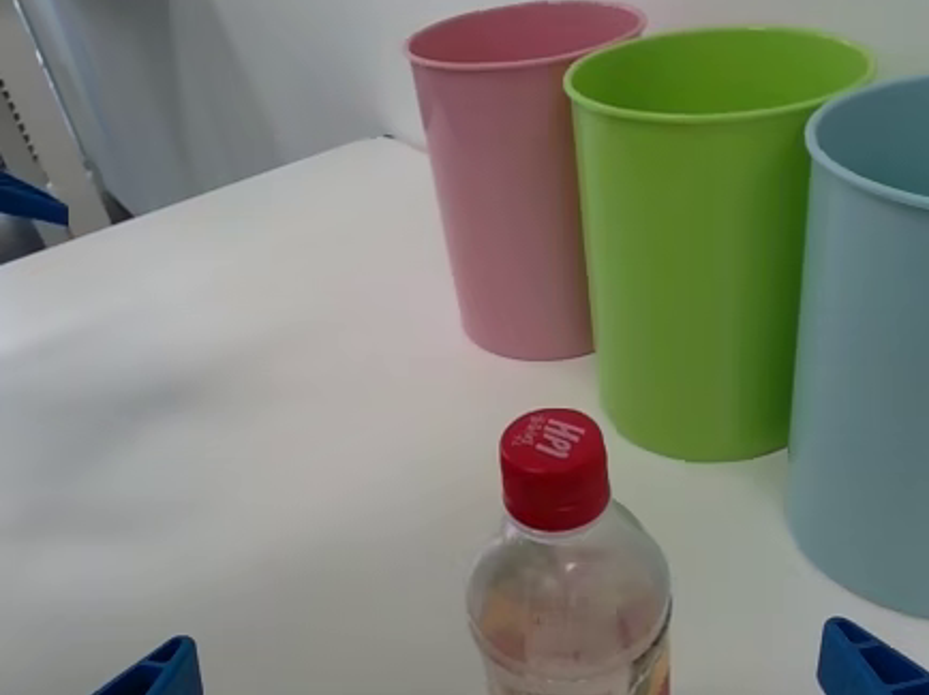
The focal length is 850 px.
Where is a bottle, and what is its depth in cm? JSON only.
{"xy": [572, 614], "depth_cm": 24.7}
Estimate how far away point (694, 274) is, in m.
0.448
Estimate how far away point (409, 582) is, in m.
0.476
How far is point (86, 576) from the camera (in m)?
0.509
